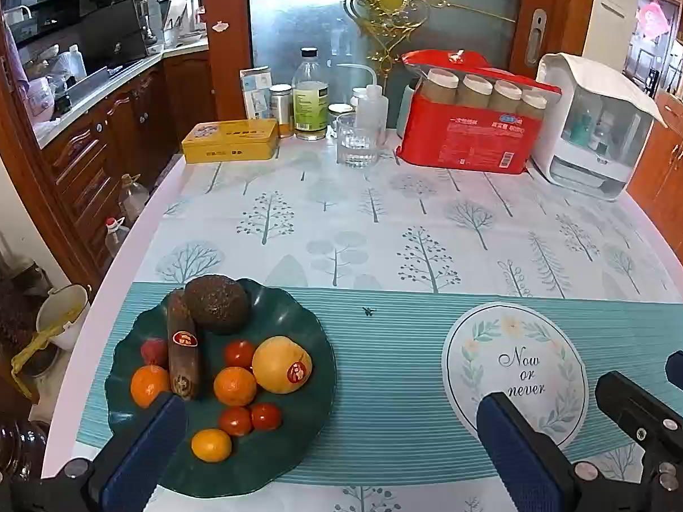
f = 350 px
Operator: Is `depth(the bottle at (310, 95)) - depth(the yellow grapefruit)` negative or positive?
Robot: Positive
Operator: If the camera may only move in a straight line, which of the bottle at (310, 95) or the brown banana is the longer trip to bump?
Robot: The bottle
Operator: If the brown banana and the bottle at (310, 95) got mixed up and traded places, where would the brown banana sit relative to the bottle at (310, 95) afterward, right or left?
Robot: Right
